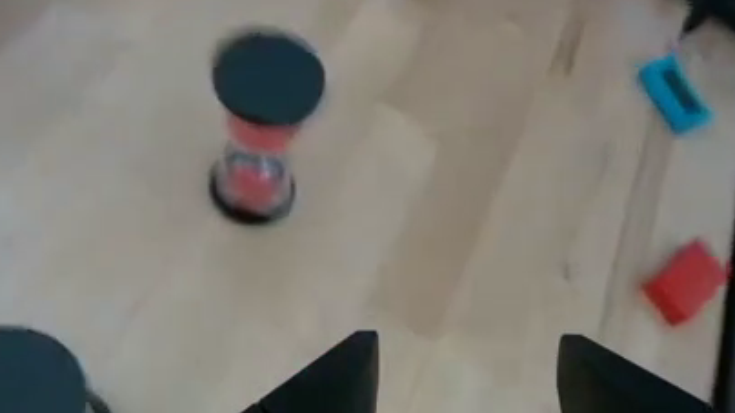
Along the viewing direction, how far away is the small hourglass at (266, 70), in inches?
9.5
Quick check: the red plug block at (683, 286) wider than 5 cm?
No.
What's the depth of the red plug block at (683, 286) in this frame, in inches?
15.6
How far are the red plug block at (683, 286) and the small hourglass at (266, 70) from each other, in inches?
11.9
